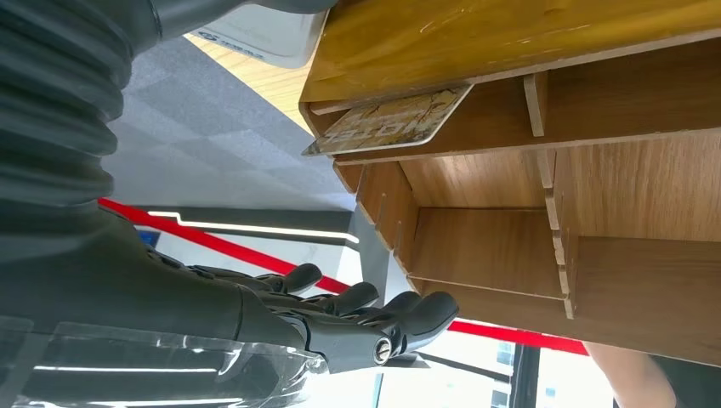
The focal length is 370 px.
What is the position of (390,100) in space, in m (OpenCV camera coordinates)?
(0.013, -0.044, 0.150)

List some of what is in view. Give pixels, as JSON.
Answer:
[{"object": "printed card", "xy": [391, 121]}]

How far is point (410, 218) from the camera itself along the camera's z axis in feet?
0.868

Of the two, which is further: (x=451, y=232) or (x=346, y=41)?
(x=451, y=232)

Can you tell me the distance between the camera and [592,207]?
0.211 meters

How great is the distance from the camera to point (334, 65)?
0.570 ft

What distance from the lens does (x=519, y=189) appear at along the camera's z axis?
0.733 feet

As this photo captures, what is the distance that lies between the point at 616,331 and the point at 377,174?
16.0 centimetres

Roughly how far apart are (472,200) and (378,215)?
0.220 feet

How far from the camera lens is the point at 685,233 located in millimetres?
197

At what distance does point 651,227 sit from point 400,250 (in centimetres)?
14.4

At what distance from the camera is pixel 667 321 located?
0.617 feet

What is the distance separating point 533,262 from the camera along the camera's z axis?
0.214 metres

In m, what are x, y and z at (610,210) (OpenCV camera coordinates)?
(0.143, 0.001, 0.207)

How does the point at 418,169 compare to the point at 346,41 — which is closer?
the point at 346,41

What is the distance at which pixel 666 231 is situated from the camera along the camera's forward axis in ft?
0.659

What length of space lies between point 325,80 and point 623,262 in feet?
0.643
